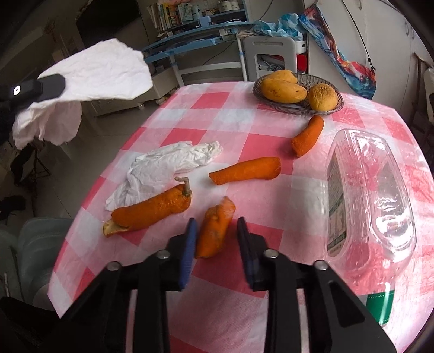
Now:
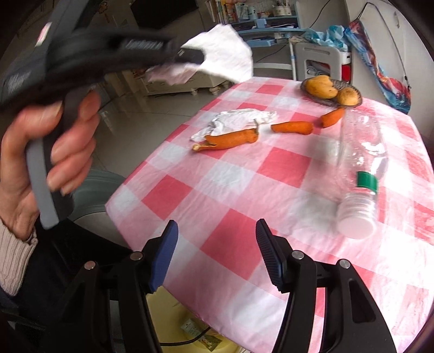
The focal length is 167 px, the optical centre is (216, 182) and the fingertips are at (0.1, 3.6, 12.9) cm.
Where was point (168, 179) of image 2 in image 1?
[89, 275]
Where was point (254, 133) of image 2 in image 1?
[182, 195]
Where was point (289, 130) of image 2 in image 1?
[241, 179]
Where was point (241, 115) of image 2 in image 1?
[162, 161]
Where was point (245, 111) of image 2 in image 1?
[169, 151]
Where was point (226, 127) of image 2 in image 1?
[143, 185]
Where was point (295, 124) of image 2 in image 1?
[249, 166]
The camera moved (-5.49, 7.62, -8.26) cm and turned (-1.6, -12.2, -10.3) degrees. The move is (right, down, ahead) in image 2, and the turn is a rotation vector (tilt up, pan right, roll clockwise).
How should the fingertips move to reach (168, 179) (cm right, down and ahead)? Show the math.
In image 1: (89, 275)
Lens distortion: too large to triangulate
Estimated depth ≈ 23.1 cm
Right of the camera ≈ -6.8 cm
Down from the camera ≈ -0.4 cm
Offset = (right, down, depth) - fingertips = (-6.8, -0.4, 23.1) - (0.1, 3.6, 12.9) = (-6.9, -4.0, 10.2) cm
If I closed now, would that point be between the fingertips? no
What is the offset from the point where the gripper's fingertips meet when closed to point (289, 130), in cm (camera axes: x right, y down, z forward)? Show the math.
In image 1: (241, 179)
Lens distortion: too large to triangulate
Estimated depth ≈ 22.3 cm
Right of the camera ≈ 10.8 cm
Down from the camera ≈ -7.7 cm
Offset = (right, down, depth) - fingertips = (10.8, -7.7, 22.3) - (0.1, 3.6, 12.9) = (10.7, -11.3, 9.4) cm
If I closed now, would that point be between the fingertips? no
